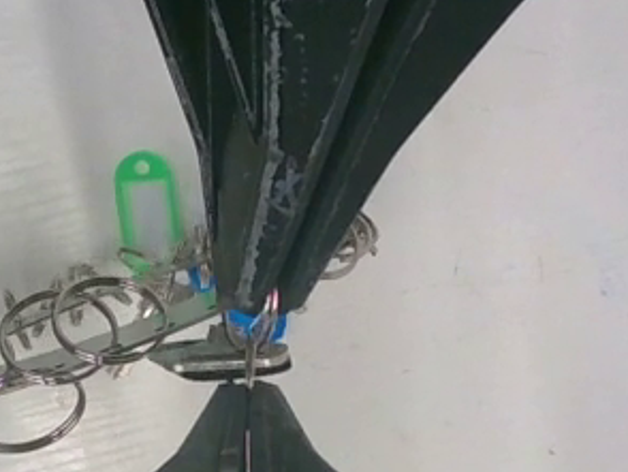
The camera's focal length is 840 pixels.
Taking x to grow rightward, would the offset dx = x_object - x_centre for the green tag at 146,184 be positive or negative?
Negative.
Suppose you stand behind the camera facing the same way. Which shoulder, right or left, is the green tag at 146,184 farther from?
Right.
